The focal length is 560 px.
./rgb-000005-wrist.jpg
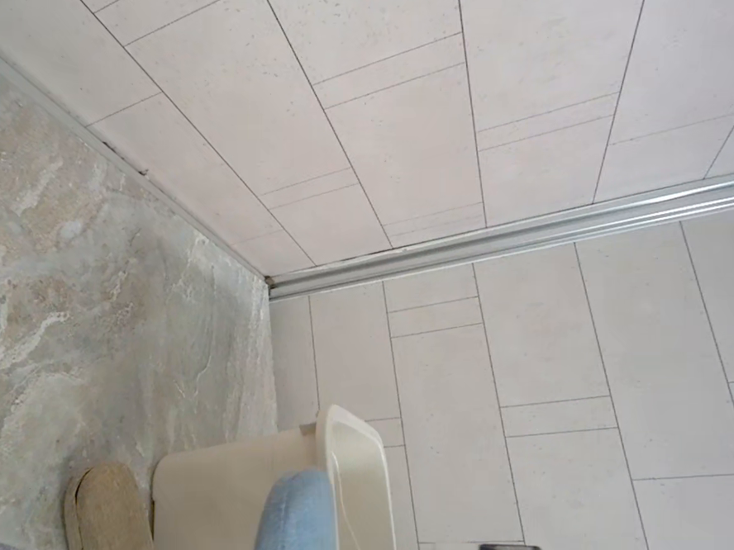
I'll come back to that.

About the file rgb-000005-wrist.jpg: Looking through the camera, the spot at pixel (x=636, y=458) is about 75.1 centimeters away.
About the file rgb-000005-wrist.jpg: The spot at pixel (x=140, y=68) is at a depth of 44.3 centimeters.
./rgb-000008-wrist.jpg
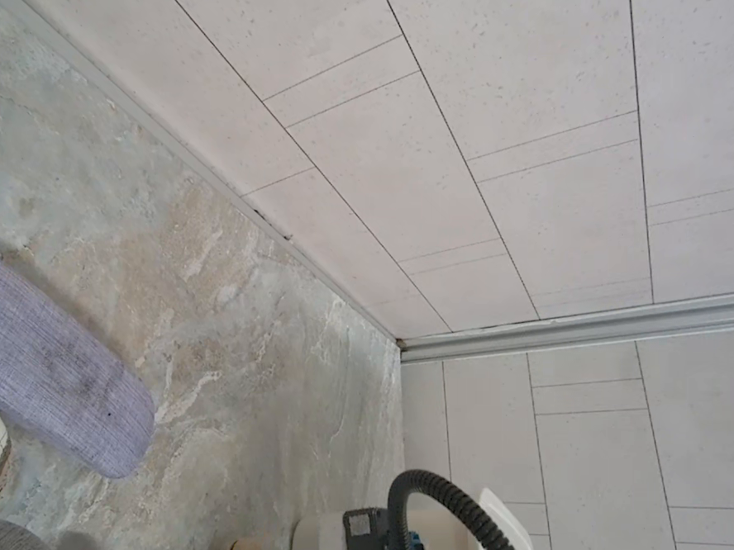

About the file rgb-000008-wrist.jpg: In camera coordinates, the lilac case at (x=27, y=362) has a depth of 24.6 centimeters.
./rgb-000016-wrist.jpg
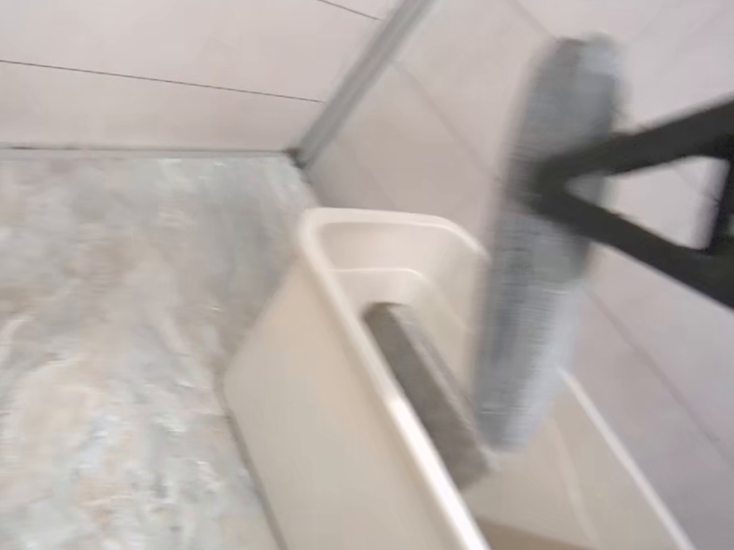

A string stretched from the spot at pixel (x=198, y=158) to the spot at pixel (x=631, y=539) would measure 53.5 centimeters.
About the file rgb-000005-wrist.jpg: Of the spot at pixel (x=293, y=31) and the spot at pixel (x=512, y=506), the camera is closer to the spot at pixel (x=293, y=31).
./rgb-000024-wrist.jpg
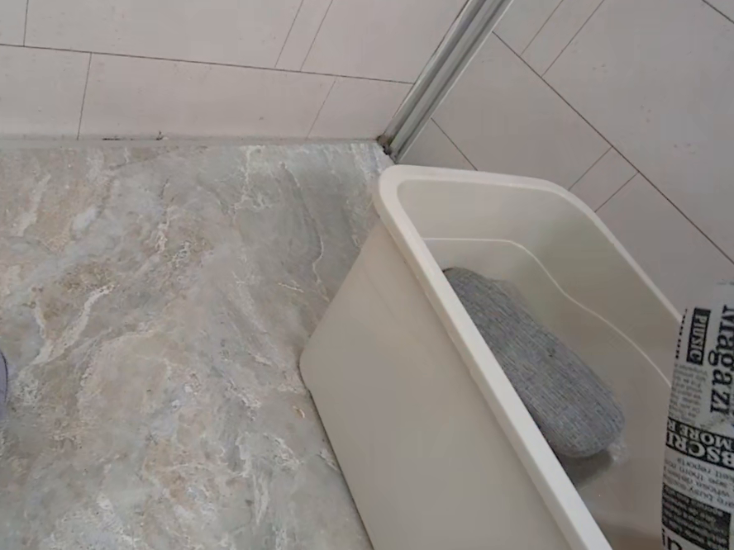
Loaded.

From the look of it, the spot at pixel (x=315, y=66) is 63.6 centimeters from the camera.
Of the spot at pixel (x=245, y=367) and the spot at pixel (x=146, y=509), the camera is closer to the spot at pixel (x=146, y=509).
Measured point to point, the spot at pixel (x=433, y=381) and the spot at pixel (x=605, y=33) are 47.4 centimeters apart.
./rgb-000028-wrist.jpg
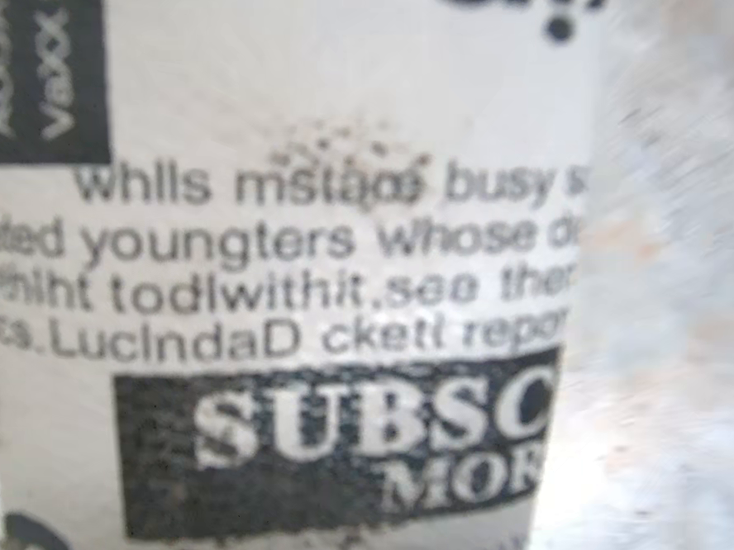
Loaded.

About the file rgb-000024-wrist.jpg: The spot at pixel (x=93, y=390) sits 34.6 centimeters from the camera.
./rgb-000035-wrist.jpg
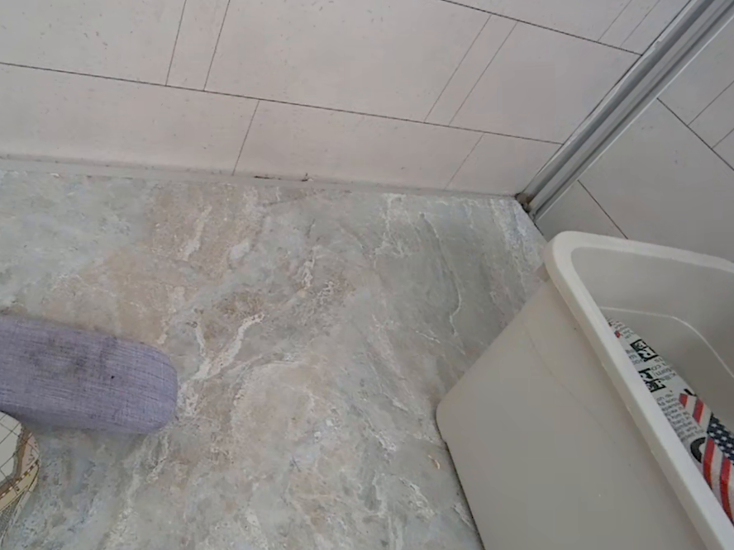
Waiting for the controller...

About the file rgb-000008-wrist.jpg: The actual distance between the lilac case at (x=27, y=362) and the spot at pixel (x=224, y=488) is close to 22.1 centimeters.
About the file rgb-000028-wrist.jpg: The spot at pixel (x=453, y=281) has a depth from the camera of 5.4 centimeters.
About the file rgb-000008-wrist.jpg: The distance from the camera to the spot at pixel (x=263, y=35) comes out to 39.9 centimeters.
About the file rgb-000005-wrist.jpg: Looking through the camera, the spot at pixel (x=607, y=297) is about 80.9 centimeters away.
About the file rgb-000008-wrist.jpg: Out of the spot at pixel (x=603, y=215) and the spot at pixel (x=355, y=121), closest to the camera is the spot at pixel (x=355, y=121).
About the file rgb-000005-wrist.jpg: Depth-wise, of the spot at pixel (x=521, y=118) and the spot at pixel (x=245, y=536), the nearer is the spot at pixel (x=245, y=536).
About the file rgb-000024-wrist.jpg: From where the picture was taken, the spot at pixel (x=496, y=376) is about 30.4 centimeters away.
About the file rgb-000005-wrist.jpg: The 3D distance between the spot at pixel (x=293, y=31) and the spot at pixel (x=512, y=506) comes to 60.2 centimeters.
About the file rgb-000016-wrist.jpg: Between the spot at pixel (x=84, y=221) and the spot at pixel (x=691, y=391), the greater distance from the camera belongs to the spot at pixel (x=691, y=391).
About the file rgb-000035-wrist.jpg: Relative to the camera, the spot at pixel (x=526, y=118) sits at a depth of 72.8 centimeters.
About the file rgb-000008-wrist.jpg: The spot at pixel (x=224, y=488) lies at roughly 42.4 centimeters from the camera.
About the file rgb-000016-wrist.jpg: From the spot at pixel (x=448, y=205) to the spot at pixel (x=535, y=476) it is 33.4 centimeters.
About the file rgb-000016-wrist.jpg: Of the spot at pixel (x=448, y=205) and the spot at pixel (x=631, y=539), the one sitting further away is the spot at pixel (x=448, y=205).
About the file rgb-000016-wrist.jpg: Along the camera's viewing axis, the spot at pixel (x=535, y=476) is 51.1 centimeters out.
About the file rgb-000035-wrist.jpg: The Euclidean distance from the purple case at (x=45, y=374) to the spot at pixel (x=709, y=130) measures 71.5 centimeters.
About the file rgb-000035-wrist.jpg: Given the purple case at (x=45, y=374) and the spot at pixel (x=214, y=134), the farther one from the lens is the spot at pixel (x=214, y=134).
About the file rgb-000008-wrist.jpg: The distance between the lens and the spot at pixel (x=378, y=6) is 39.2 centimeters.
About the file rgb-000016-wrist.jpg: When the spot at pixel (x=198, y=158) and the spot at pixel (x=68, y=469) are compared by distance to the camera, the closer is the spot at pixel (x=68, y=469).
